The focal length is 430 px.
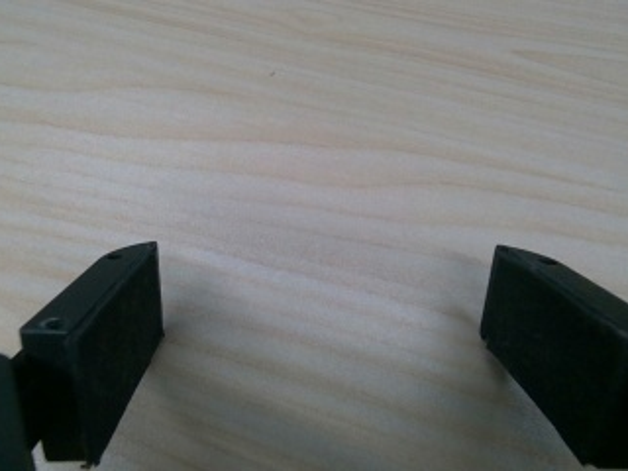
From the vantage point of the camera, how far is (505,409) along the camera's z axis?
0.319ft

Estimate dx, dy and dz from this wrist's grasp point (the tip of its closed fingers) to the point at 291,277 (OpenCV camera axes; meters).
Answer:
(-0.006, 0.002, -0.004)

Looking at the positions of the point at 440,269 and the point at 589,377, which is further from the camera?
the point at 440,269

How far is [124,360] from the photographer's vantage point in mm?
71

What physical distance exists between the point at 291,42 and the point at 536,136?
8.9cm

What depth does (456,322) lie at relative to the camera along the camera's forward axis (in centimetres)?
10.6

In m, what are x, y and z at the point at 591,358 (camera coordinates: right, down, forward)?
(0.041, 0.018, 0.066)

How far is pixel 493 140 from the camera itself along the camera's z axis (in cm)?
13.8

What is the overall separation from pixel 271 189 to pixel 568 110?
0.102 m

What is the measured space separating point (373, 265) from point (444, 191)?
0.033 m

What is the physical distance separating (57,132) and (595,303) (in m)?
0.144

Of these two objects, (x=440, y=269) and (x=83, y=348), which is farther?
(x=440, y=269)

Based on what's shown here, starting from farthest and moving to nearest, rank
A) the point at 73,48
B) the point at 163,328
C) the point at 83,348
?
the point at 73,48 → the point at 163,328 → the point at 83,348

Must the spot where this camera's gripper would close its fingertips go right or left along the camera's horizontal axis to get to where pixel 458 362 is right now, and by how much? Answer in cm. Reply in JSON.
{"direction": "right", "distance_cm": 3.4}

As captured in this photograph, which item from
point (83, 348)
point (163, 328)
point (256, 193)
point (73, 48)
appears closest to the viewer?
point (83, 348)

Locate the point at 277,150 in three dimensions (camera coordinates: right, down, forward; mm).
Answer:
(-11, -26, 130)

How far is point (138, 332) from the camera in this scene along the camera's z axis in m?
0.076

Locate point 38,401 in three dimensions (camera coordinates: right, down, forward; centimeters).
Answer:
(-4.0, 2.4, 5.8)

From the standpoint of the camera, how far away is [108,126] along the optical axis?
13.0cm

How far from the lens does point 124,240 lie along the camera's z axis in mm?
111

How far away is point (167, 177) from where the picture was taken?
122 mm

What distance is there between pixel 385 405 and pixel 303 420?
1.9 cm

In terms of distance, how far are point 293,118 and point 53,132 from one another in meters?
0.076

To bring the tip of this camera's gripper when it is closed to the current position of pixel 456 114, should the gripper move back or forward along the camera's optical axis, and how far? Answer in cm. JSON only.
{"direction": "forward", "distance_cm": 3.0}

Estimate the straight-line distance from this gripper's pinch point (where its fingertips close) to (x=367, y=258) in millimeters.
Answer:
15

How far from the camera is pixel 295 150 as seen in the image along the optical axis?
13.0 cm

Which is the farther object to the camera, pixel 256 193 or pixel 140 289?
pixel 256 193
